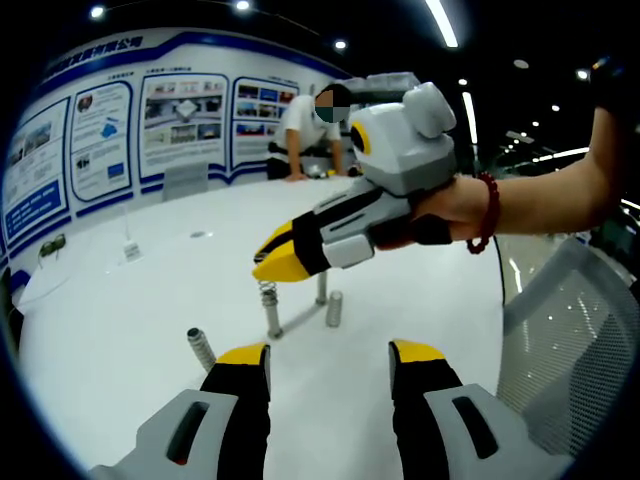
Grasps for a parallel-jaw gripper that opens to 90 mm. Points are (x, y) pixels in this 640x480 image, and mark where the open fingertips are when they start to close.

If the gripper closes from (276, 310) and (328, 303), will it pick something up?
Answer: No

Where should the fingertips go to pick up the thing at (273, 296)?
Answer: [[260, 300], [288, 332]]

